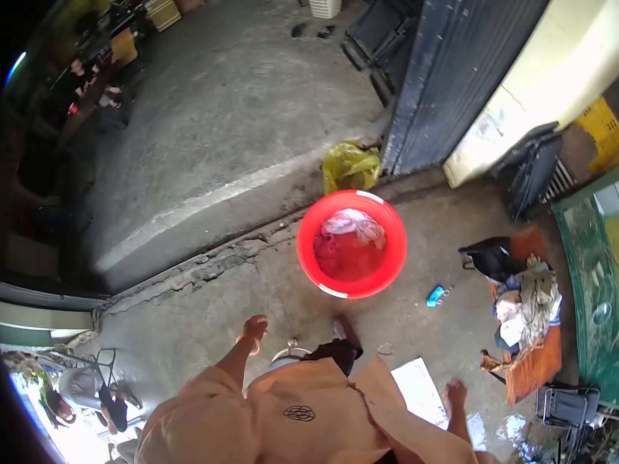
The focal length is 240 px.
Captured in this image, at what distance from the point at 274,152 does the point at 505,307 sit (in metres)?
1.420

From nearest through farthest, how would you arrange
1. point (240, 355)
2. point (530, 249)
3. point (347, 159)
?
point (240, 355), point (530, 249), point (347, 159)

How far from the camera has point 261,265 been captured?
1.302m

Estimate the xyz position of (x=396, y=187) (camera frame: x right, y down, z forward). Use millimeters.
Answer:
(511, -262, 1325)

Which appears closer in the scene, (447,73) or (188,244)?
(447,73)

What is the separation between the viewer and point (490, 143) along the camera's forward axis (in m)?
0.771

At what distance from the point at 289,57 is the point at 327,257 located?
1.473 m

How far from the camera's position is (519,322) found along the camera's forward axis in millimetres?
659

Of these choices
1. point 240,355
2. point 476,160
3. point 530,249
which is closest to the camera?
point 240,355

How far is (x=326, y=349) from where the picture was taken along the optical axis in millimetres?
847

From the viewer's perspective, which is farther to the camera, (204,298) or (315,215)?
(204,298)

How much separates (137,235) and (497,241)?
205.8cm

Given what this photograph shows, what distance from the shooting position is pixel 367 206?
1.203m

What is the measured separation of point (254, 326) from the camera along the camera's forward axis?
598 millimetres

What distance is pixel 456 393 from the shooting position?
19.81 inches

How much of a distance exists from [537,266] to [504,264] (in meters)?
0.240

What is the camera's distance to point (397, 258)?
3.460ft

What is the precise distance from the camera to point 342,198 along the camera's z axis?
1.218 meters

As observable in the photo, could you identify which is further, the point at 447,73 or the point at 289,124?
the point at 289,124

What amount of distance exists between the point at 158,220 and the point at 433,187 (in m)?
1.752

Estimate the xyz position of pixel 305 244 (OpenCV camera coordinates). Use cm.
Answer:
(-1.8, 6.1, 113.4)

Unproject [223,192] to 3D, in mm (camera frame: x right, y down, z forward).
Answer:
(-514, -232, 1344)

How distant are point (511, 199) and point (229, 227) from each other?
5.687ft
